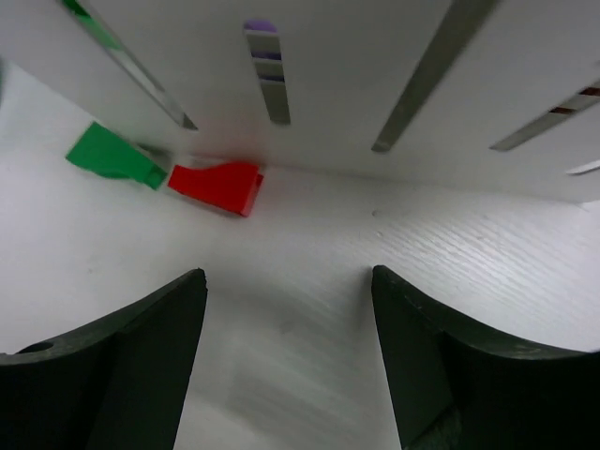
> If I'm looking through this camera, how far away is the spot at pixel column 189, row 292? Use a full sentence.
The distance from the camera to the spot at pixel column 189, row 292 comes out to 127 mm.
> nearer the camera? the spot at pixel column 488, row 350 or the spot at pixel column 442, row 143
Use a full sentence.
Of the spot at pixel column 488, row 350 and the spot at pixel column 442, row 143, the camera is closer to the spot at pixel column 488, row 350.
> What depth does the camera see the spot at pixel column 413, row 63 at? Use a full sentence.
In camera coordinates, the spot at pixel column 413, row 63 has a depth of 66 mm.
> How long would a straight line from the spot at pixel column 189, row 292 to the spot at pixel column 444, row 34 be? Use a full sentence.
The distance separating the spot at pixel column 189, row 292 and the spot at pixel column 444, row 34 is roughly 106 mm.
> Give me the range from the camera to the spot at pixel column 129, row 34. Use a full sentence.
Relative to the camera, the spot at pixel column 129, row 34 sits at a depth of 68 mm.
